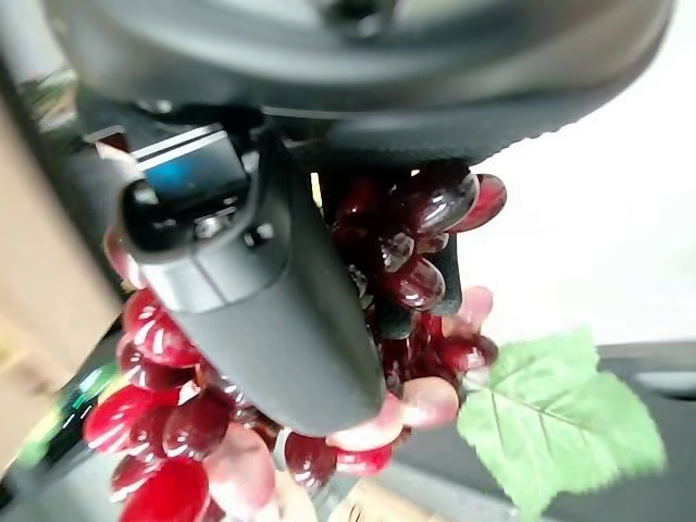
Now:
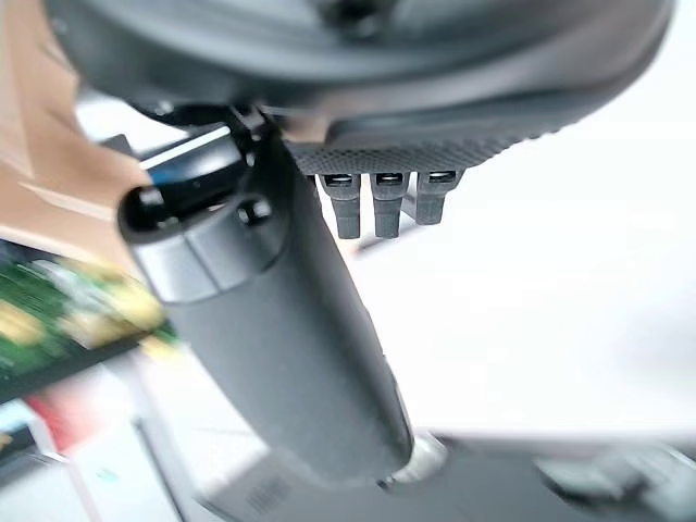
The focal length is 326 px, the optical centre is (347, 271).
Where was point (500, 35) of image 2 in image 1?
on the gripper
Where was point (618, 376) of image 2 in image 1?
out of view
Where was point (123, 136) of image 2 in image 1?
on the gripper
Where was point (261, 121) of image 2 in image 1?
on the gripper
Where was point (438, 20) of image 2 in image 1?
on the gripper
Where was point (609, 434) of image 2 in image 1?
out of view
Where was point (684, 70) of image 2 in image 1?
out of view
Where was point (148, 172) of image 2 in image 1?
on the gripper
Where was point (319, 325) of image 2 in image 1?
on the gripper
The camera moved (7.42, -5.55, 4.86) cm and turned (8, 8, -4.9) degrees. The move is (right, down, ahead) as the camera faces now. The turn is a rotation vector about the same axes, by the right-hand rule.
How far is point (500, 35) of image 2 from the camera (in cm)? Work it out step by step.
In image 1: it moves with the camera, so can't triangulate
Depth by eye ≈ 4.0 cm
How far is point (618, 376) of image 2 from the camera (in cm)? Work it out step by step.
In image 1: out of view, so can't triangulate
Depth by eye ≈ 52.5 cm
